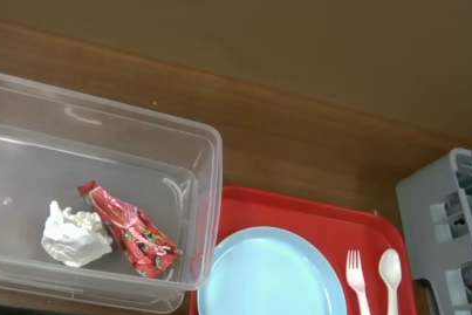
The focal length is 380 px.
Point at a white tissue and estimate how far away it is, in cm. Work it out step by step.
Position in the image: (75, 241)
Edge pixels: (44, 228), (110, 248)
Size in pixels = √((110 − 44)² + (248 − 228)²) = 69 px
Real size ≈ 7.0 cm
Distance from the camera = focal length × real size ÷ size in pixels = 380 × 7.0 ÷ 69 = 38.6 cm
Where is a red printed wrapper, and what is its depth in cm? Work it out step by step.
Position in the image: (152, 252)
Edge pixels: (87, 183), (166, 268)
Size in pixels = √((166 − 87)² + (268 − 183)²) = 116 px
Real size ≈ 13.3 cm
Distance from the camera = focal length × real size ÷ size in pixels = 380 × 13.3 ÷ 116 = 43.6 cm
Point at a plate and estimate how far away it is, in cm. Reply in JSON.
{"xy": [273, 305], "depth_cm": 45.7}
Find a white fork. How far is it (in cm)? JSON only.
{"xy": [356, 280], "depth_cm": 49.8}
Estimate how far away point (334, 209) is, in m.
0.53
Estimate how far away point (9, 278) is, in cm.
37.4
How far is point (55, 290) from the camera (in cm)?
39.7
